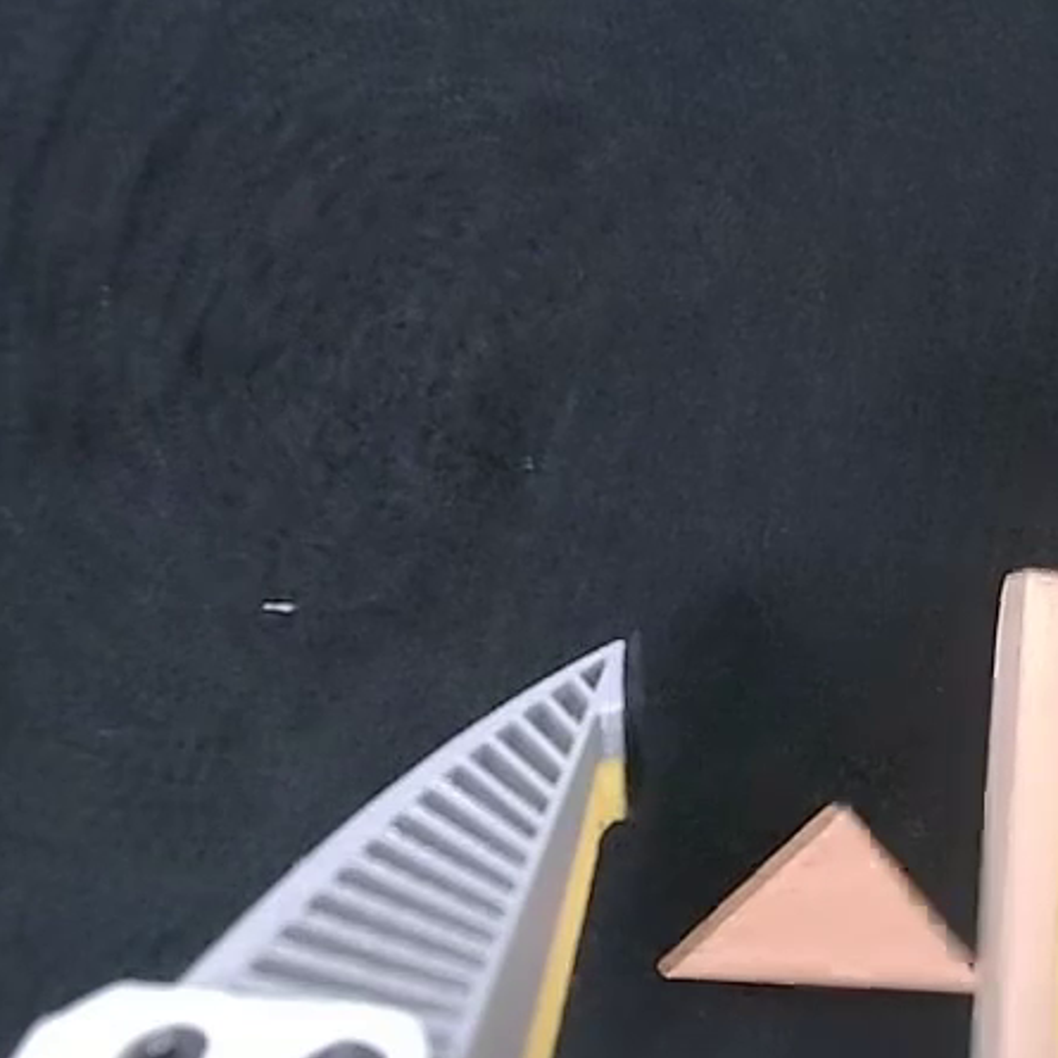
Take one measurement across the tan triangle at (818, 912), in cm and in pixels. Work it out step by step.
True span ≈ 2.5 cm
Opposite edges: (816, 985), (823, 809)
Apparent span = √((823 − 816)² + (985 − 809)²) = 176 px
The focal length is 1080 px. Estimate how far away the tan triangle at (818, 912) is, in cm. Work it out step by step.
Depth = focal length × true span ÷ apparent span = 1080 × 2.5 ÷ 176 = 15.3 cm
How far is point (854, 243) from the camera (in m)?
0.182
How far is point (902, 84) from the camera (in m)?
0.189
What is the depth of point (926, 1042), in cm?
16.3
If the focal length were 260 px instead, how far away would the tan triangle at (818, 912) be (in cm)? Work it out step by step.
Depth = focal length × true span ÷ apparent span = 260 × 2.5 ÷ 176 = 3.7 cm
